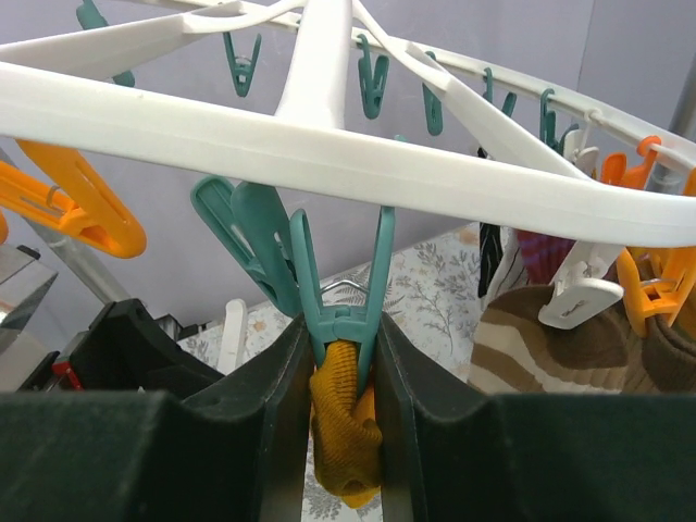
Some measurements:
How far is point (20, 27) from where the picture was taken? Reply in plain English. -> It's about 410 mm away.
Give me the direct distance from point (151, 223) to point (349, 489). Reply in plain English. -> The distance is about 563 mm.
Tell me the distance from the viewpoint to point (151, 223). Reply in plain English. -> I'd say 592 mm.
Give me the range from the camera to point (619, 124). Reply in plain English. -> Approximately 244 mm.
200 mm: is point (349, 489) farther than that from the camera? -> no
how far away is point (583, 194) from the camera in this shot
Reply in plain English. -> Its depth is about 107 mm.
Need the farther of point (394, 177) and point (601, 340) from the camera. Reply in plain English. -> It would be point (601, 340).
